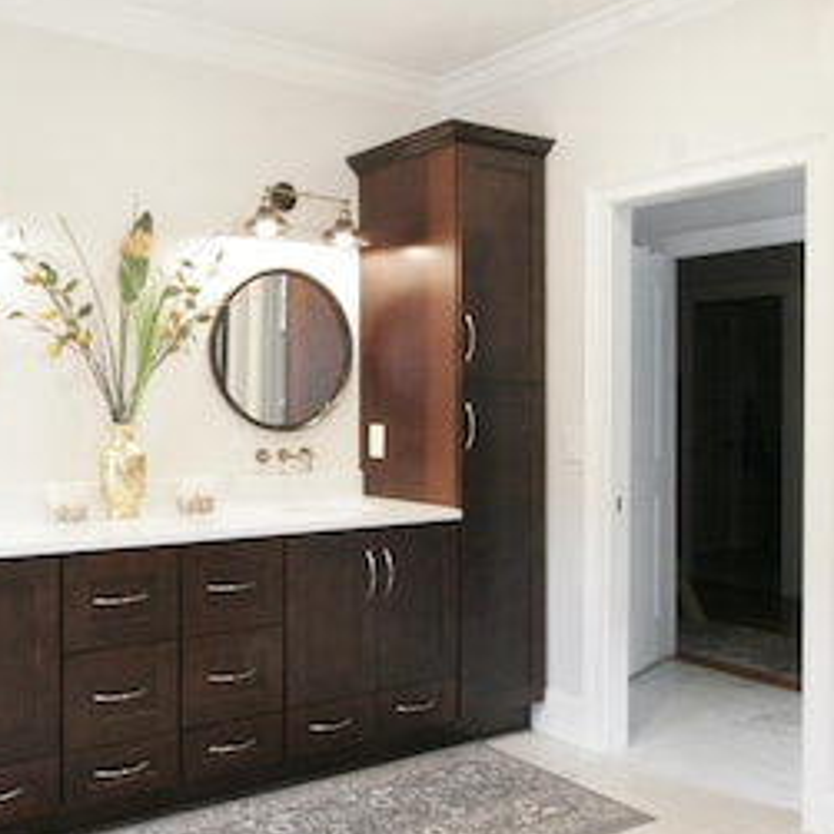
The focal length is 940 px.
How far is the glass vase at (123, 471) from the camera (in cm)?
326.2
